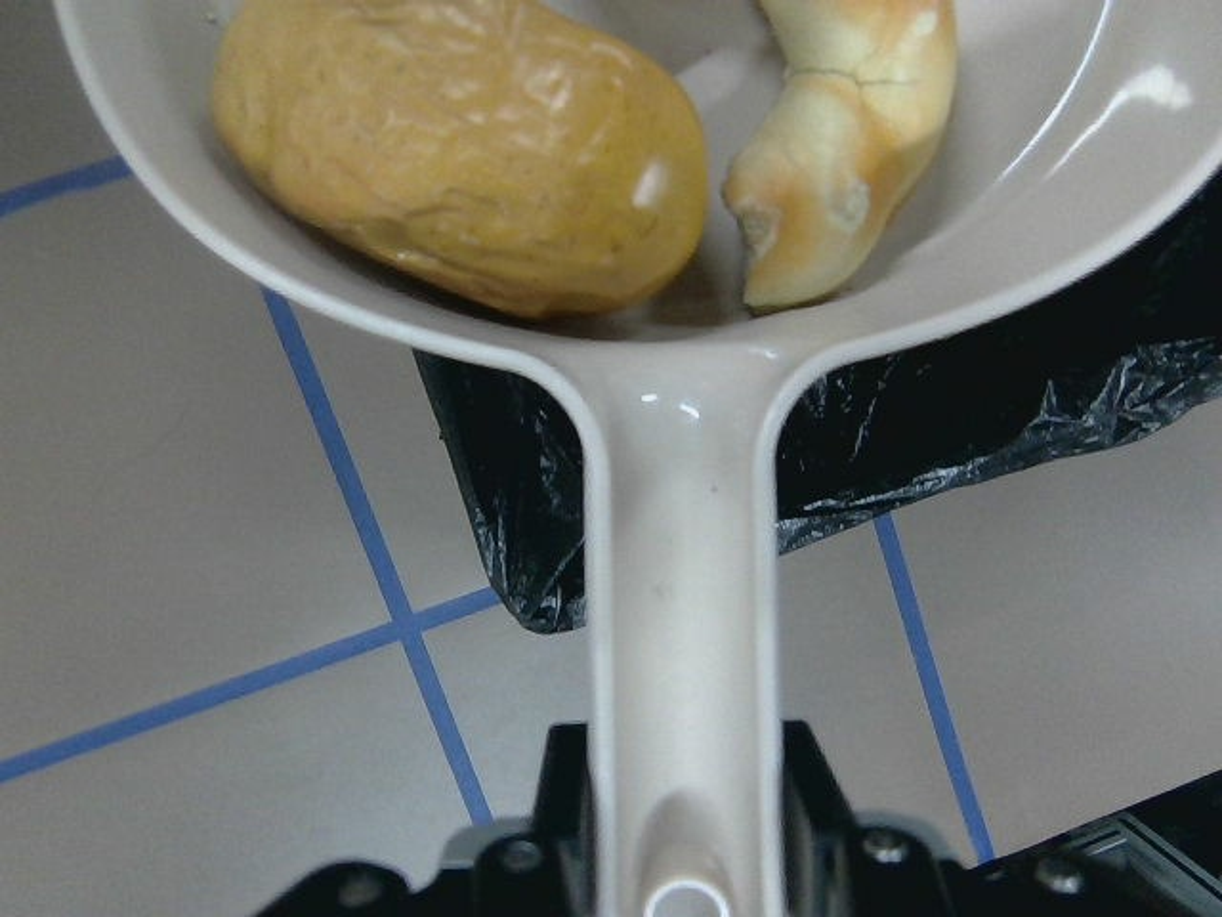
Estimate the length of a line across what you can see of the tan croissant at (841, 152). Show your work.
True span: about 3.4 cm
Edge pixels: (754, 136), (925, 169)
Span in the image = sqrt((925 - 754)^2 + (169 - 136)^2) = 174 px
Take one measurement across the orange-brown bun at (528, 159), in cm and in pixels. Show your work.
True span: about 8.7 cm
Edge pixels: (237, 159), (705, 159)
Span in the image = 705 - 237 = 468 px
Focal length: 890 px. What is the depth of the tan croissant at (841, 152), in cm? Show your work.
Depth = focal length * true span / span in the image = 890 * 3.4 / 174 = 17.4 cm
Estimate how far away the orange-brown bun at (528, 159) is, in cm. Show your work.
Depth = focal length * true span / span in the image = 890 * 8.7 / 468 = 16.5 cm
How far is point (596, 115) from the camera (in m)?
0.15
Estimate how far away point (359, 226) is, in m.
0.16
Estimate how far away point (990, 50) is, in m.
0.18
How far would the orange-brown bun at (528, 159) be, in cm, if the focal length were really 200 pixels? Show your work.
Depth = focal length * true span / span in the image = 200 * 8.7 / 468 = 3.7 cm
